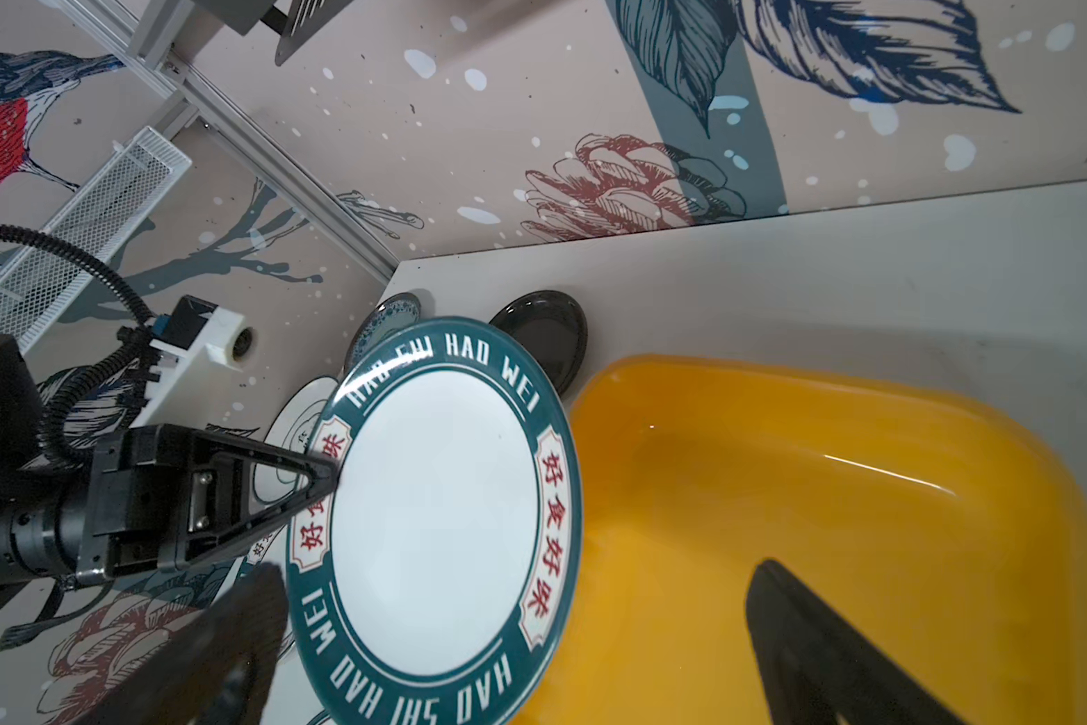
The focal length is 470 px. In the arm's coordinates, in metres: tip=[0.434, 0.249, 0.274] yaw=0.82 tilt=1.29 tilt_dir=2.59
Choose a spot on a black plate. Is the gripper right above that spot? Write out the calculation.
Black plate: at (543, 331)
Spot straight below the gripper: (778, 719)
Gap right in the image ~ -0.129 m
Gap up in the image ~ 0.313 m
Image right, in the arm's axes = (cos(yaw), sin(yaw)) = (cos(0.82), sin(0.82)) = (0.682, 0.731)
Image up, in the arm's axes = (-sin(yaw), cos(yaw)) = (-0.731, 0.682)
Move = gap right * image right + gap up * image up = -0.129 * (0.682, 0.731) + 0.313 * (-0.731, 0.682) = (-0.317, 0.119) m
Goal = tip + move = (0.434, 0.249) + (-0.317, 0.119) = (0.117, 0.368) m
Distance to move = sqrt((-0.317)**2 + 0.119**2) = 0.339 m
Lined up (within 0.02 m)? 0.339 >= 0.02, so no
